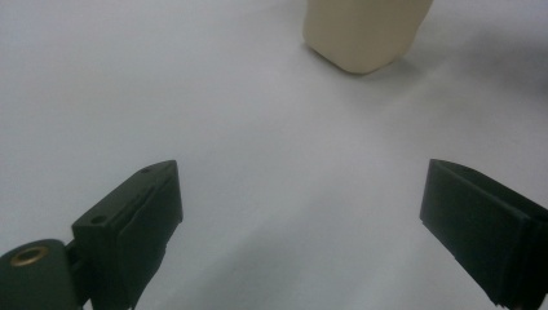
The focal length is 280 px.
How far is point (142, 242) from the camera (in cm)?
6.7
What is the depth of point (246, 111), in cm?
20.0
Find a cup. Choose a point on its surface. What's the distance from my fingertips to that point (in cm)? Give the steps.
Where the fingertips would meet: at (299, 171), depth ≈ 11.2 cm
Cup: at (365, 32), depth ≈ 20.5 cm
Ahead = object depth - fingertip depth = 20.5 - 11.2 = 9.3 cm
Right of the fingertips ≈ 5.7 cm
Down from the fingertips ≈ -9.6 cm
Total distance = √(ahead² + right² + down²) = √(9.3² + 5.7² + (-9.6)²) = 14.5 cm
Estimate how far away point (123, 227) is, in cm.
6.0
